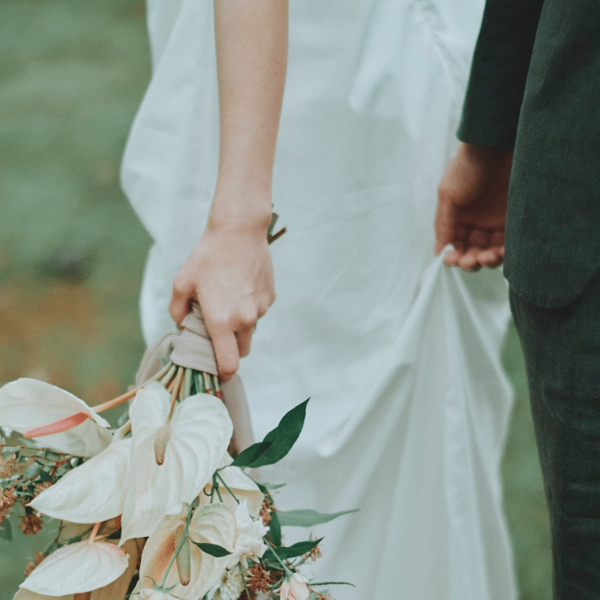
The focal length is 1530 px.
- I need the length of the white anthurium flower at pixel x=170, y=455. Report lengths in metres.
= 0.132
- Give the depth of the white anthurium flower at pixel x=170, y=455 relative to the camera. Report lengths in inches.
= 49.9
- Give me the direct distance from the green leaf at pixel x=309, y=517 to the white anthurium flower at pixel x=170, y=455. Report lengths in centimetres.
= 19.7
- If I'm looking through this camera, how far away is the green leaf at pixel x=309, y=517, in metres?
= 1.414
